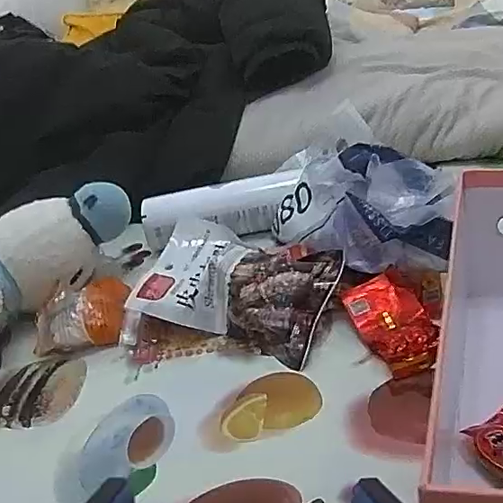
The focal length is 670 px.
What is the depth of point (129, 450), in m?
0.48
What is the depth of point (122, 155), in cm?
79.5
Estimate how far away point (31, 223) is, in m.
0.62
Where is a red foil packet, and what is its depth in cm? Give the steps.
Position in the image: (389, 318)
Edge pixels: (366, 344), (424, 307)
Apparent size = sqrt((424 - 366)^2 + (344 - 307)^2) = 69 px
Physical size: about 5.7 cm
Depth = focal length * physical size / apparent size = 670 * 5.7 / 69 = 55.3 cm
